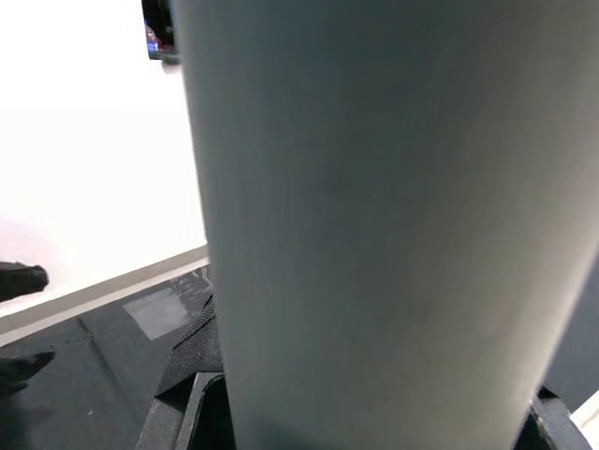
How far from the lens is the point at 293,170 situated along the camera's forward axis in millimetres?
43

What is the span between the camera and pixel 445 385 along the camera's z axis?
0.175ft

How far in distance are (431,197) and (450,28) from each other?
0.65 inches

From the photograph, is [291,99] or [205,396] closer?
[291,99]

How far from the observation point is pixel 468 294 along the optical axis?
0.05 m

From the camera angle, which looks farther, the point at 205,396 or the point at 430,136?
the point at 205,396

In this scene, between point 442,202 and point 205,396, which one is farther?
point 205,396

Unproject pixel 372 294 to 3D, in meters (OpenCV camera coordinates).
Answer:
(0.009, 0.009, 0.047)

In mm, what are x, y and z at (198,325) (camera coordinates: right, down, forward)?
(-21, 23, 81)

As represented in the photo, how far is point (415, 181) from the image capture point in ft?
0.13

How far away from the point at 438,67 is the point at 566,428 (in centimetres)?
6.4

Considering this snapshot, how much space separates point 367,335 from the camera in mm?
50

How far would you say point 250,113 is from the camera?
4.3 centimetres

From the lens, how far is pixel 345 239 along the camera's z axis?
0.04 meters

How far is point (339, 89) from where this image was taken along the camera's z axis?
38 mm

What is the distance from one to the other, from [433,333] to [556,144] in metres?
0.03

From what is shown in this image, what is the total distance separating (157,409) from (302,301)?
0.04 meters

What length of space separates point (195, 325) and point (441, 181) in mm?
62

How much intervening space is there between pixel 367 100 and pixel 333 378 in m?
0.04

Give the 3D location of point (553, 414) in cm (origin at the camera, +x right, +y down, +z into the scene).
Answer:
(4.3, 3.3, 6.4)

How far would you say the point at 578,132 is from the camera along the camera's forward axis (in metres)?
0.04
